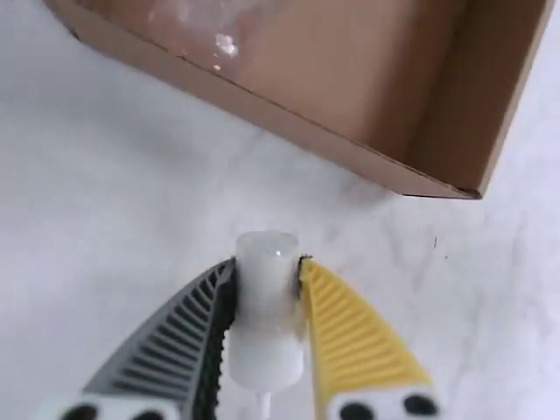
From the look of it, the spot at pixel (x=66, y=14) is 13 centimeters from the camera.
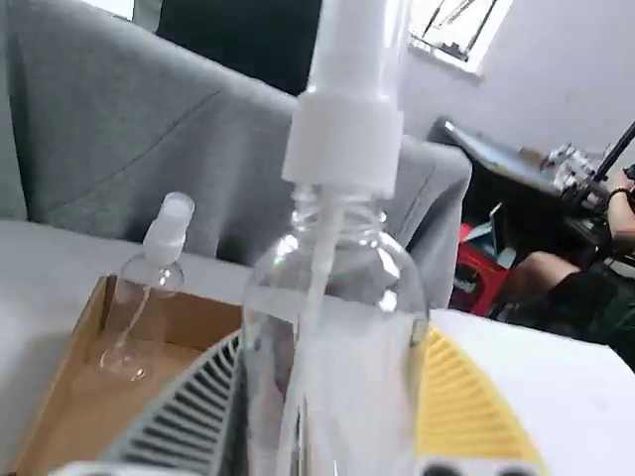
From the look of it, the spot at pixel (x=422, y=150) is 43 centimeters from the camera.
